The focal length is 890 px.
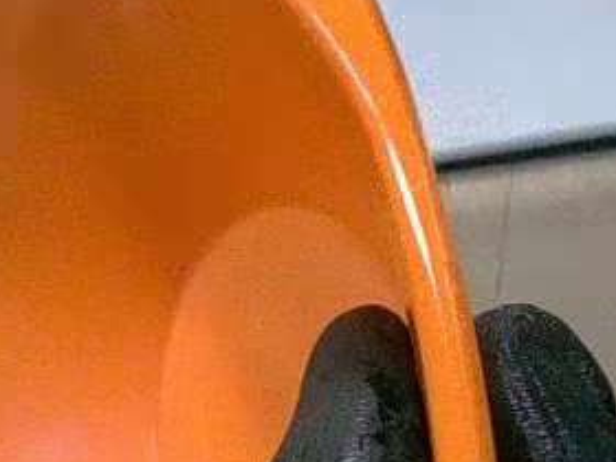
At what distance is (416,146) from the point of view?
0.233 feet

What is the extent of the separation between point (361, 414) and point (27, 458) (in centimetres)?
13.8

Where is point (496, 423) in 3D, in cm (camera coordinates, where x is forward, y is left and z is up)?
(7.2, -1.5, -1.6)

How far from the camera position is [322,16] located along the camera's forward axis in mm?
79

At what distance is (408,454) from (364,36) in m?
0.035

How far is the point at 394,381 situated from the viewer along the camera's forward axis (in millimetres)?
72

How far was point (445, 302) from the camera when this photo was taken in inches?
2.63

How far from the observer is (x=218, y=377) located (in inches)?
6.36

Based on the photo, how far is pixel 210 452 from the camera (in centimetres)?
16.5

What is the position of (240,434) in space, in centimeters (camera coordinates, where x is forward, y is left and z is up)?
(15.6, 1.2, -3.5)

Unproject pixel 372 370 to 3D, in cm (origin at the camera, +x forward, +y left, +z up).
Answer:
(7.3, -0.5, -1.1)

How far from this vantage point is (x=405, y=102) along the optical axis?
0.073m

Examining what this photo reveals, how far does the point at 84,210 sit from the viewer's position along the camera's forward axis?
17.2 cm

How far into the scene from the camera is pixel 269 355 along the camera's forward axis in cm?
14.7

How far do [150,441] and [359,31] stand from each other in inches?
4.88
